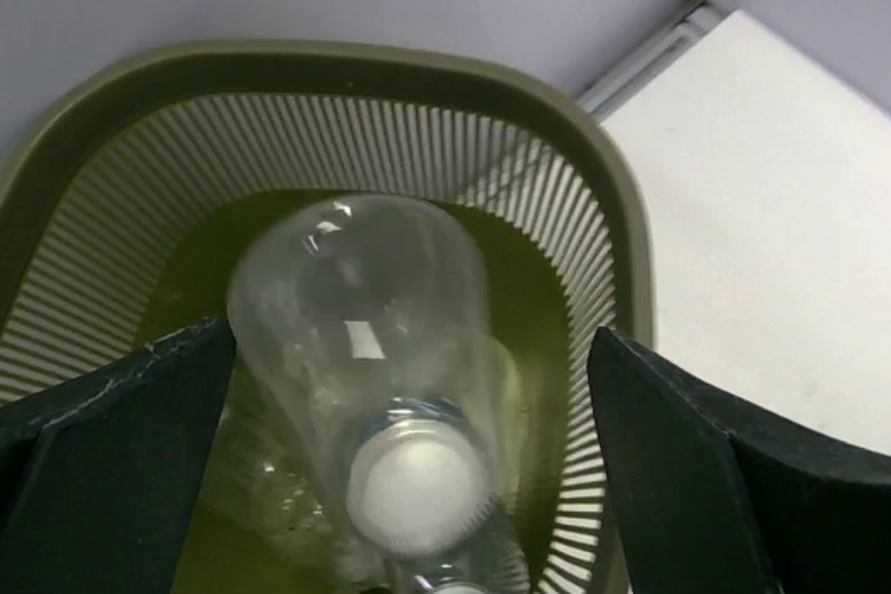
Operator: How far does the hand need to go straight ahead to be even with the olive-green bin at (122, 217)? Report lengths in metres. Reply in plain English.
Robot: 0.136 m along the approach axis.
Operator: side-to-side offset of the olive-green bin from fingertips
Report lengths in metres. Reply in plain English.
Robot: Probably 0.146 m left.
